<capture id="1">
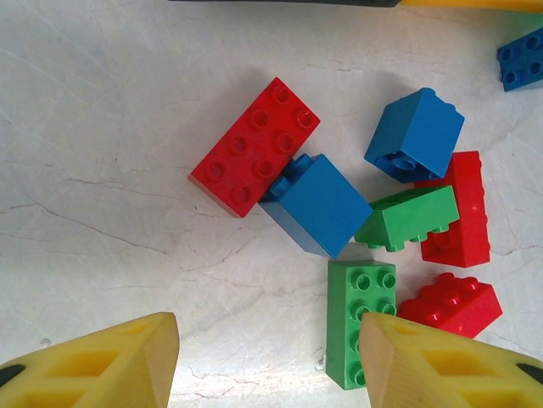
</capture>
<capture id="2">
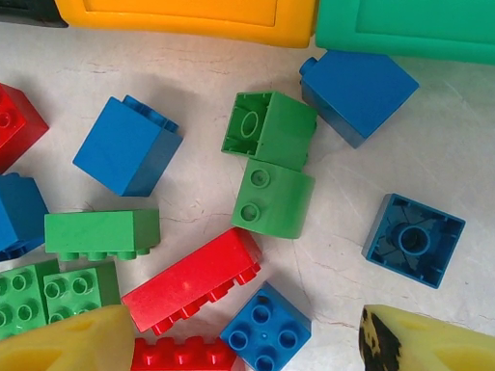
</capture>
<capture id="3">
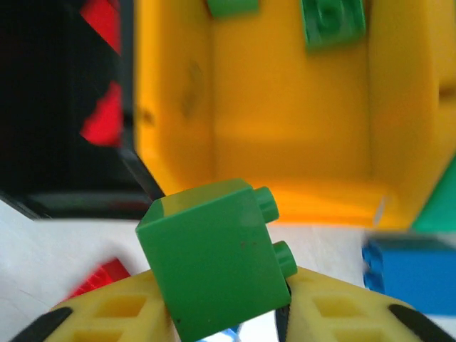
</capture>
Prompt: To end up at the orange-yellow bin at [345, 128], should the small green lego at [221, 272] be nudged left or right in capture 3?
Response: right

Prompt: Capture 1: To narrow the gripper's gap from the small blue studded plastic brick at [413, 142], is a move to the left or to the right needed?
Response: right

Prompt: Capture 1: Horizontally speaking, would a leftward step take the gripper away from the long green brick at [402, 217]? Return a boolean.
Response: true

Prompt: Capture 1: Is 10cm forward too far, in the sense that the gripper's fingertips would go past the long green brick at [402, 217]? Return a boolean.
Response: true

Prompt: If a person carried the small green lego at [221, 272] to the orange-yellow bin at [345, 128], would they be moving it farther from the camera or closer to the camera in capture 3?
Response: farther

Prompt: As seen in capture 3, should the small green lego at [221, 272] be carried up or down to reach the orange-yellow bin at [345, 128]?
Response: up

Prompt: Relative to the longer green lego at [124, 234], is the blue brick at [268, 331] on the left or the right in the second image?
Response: right

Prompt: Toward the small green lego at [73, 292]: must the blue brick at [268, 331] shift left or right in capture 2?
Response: left

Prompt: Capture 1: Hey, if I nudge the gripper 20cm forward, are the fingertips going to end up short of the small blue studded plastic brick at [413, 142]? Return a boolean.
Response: false

